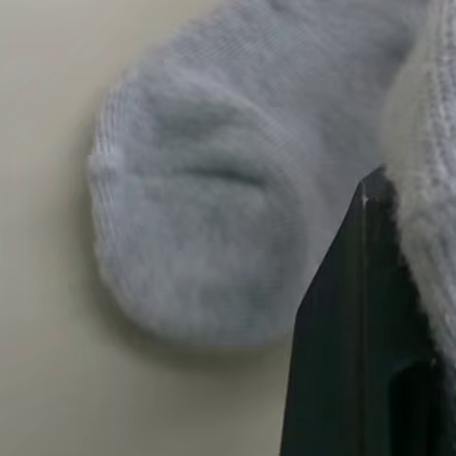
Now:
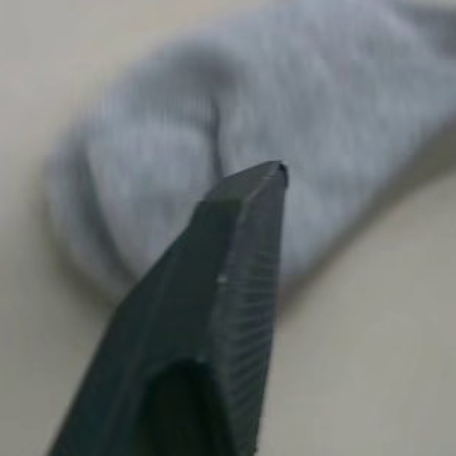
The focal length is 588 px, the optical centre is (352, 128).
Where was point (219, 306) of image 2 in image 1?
on the gripper
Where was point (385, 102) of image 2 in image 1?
moved
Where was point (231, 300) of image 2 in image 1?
on the gripper
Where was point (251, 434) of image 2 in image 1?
on the gripper
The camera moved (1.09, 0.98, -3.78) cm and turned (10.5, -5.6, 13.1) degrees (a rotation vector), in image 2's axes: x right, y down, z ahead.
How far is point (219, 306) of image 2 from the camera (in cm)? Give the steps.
Match in image 1: it moves with the camera, so can't triangulate
Depth: about 6.1 cm
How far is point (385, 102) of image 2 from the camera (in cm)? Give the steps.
Match in image 1: it moved, so can't triangulate
Depth: about 20.1 cm
